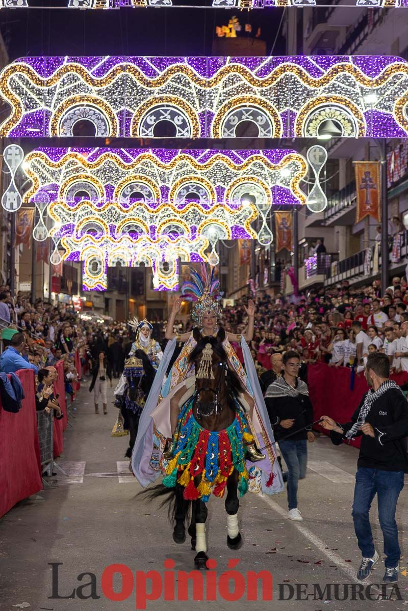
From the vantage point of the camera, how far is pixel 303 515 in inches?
396

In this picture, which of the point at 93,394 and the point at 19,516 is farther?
the point at 93,394

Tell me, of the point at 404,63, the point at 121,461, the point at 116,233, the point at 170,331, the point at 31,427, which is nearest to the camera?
the point at 170,331

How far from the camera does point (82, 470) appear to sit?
13.8m

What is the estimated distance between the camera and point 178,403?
814 centimetres

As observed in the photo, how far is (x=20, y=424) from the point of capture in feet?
33.5

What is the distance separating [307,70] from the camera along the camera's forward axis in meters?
20.1

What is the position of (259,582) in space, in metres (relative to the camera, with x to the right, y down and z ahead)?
(0.45, 2.27, 6.95)

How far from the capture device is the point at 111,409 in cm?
2589

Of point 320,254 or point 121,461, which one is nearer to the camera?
point 121,461

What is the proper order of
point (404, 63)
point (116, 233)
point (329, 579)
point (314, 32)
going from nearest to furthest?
1. point (329, 579)
2. point (404, 63)
3. point (116, 233)
4. point (314, 32)

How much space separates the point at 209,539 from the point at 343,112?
531 inches

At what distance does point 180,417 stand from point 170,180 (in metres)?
18.5

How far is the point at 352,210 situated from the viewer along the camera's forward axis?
145ft

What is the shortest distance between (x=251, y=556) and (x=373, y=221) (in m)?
37.3

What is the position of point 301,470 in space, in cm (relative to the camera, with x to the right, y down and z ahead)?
(115, 195, 1002)

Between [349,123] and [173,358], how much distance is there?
1256 cm

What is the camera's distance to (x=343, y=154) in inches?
1841

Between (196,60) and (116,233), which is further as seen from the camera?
(116,233)

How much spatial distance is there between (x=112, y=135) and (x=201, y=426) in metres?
13.4

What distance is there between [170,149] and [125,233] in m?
7.42

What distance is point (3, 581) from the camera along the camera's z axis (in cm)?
690

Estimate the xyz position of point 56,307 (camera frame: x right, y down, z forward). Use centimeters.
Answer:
(-649, 10, 3734)
